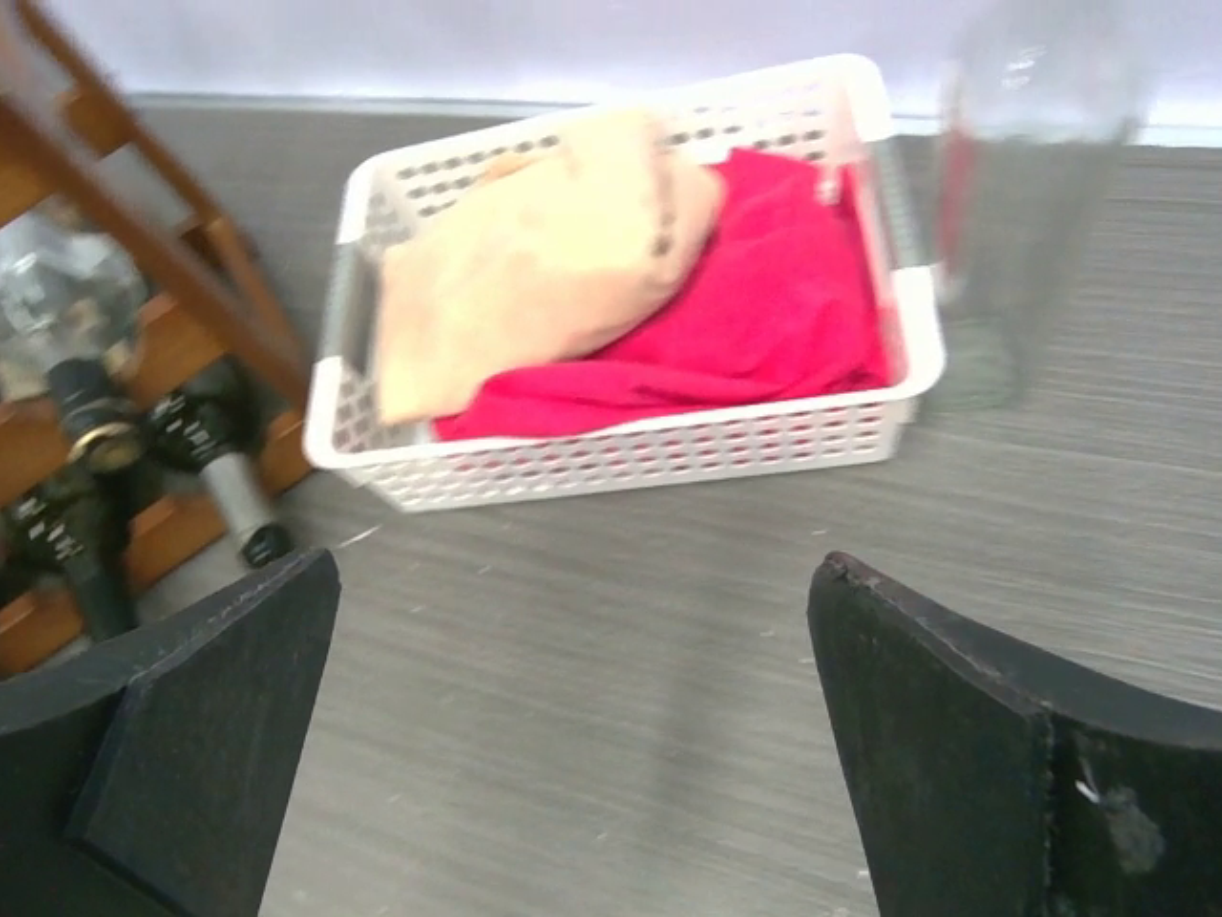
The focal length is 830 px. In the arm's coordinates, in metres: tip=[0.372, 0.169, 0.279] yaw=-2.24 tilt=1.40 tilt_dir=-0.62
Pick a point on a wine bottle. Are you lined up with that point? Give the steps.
Wine bottle: pixel (65, 520)
Going straight down, the gripper lands at: (718, 787)
Offset right in the picture ≈ -0.349 m
Offset up in the picture ≈ 0.145 m
Picture right, in the arm's axes = (cos(yaw), sin(yaw)) = (cos(-2.24), sin(-2.24)) = (-0.620, -0.784)
Picture up, in the arm's axes = (-sin(yaw), cos(yaw)) = (0.784, -0.620)
Move = offset right * picture right + offset up * picture up = -0.349 * (-0.620, -0.784) + 0.145 * (0.784, -0.620) = (0.330, 0.184) m
Target = tip + move = (0.372, 0.169) + (0.330, 0.184) = (0.702, 0.353) m
Distance to move = sqrt(0.330^2 + 0.184^2) = 0.378 m
Lined up (within 0.02 m)? 0.378 >= 0.02, so no
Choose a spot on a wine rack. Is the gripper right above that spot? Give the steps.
Wine rack: pixel (16, 142)
Going straight down, the gripper lands at: (718, 787)
Offset right in the picture ≈ -0.205 m
Offset up in the picture ≈ 0.185 m
Picture right, in the arm's axes = (cos(yaw), sin(yaw)) = (cos(-2.24), sin(-2.24)) = (-0.620, -0.784)
Picture up, in the arm's axes = (-sin(yaw), cos(yaw)) = (0.784, -0.620)
Move = offset right * picture right + offset up * picture up = -0.205 * (-0.620, -0.784) + 0.185 * (0.784, -0.620) = (0.272, 0.046) m
Target = tip + move = (0.372, 0.169) + (0.272, 0.046) = (0.644, 0.215) m
Distance to move = sqrt(0.272^2 + 0.046^2) = 0.276 m
Lined up (within 0.02 m)? 0.276 >= 0.02, so no
